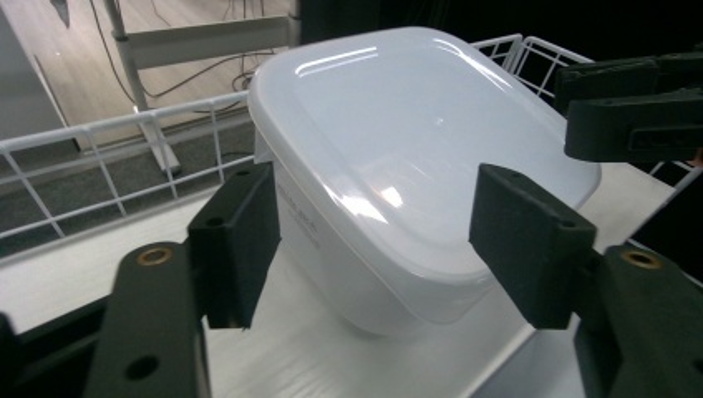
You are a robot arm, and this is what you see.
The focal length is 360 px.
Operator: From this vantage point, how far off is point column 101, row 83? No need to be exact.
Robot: 1770 mm
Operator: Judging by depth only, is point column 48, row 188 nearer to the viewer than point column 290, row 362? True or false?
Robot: False
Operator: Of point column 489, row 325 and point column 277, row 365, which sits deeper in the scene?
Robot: Point column 489, row 325
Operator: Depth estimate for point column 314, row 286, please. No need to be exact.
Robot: 371 mm
